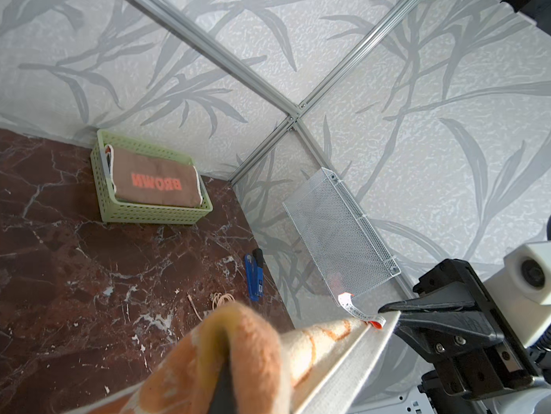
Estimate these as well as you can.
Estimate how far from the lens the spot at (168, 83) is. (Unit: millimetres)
664 mm.

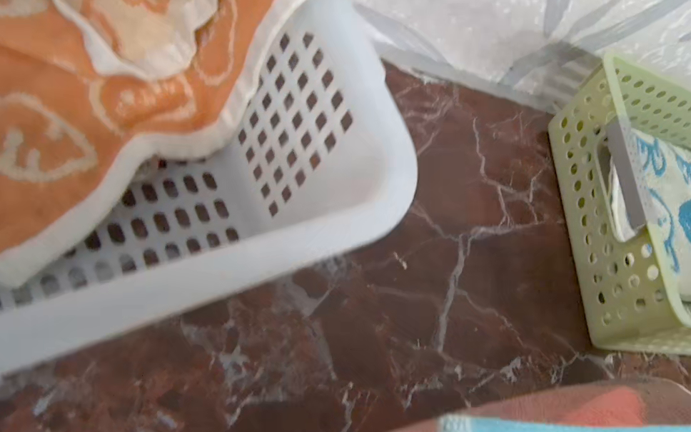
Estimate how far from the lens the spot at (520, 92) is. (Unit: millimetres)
435 mm.

